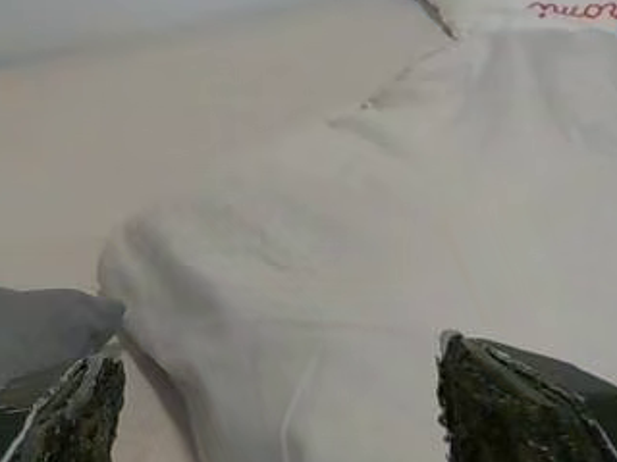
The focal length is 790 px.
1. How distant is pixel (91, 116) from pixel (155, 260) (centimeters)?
37.5
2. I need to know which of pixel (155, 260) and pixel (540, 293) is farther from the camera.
pixel (155, 260)
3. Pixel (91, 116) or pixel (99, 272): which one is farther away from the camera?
pixel (91, 116)
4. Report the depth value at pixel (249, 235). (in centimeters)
43.2
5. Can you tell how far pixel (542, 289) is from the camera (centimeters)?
33.9
